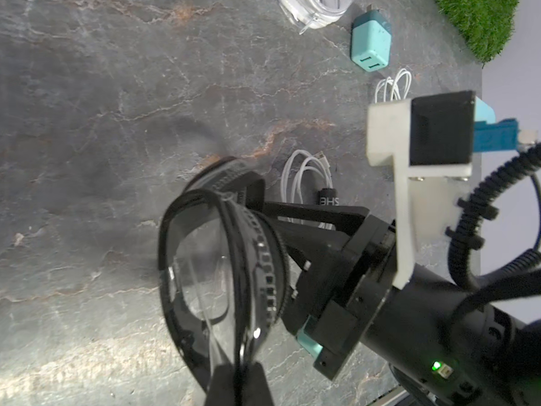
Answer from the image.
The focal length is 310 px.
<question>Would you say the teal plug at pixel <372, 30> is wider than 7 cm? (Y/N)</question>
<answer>N</answer>
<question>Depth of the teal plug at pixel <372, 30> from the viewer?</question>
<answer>32.5 cm</answer>
